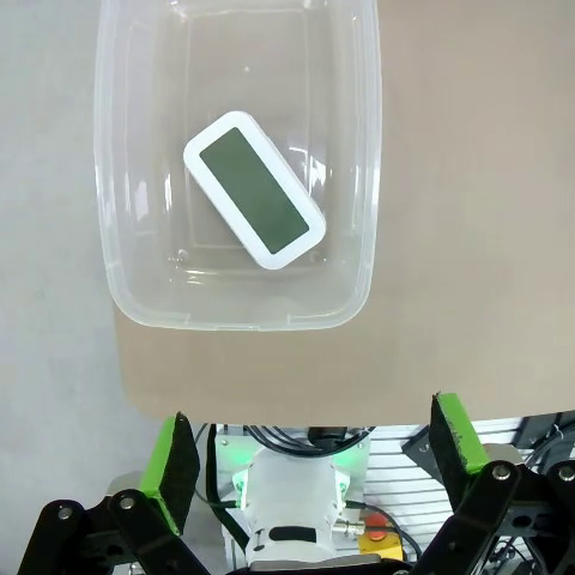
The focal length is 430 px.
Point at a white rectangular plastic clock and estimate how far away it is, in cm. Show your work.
Location: (246, 179)
Opposite edges: (208, 126), (301, 254)
Size in the image = sqrt((301 - 208)**2 + (254 - 126)**2) = 158 px
Actual size ~ 13.6 cm
Depth = focal length * actual size / size in the image = 430 * 13.6 / 158 = 37.0 cm
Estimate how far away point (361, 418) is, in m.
0.48
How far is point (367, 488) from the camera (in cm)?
68.3
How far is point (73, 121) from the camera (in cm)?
120.4
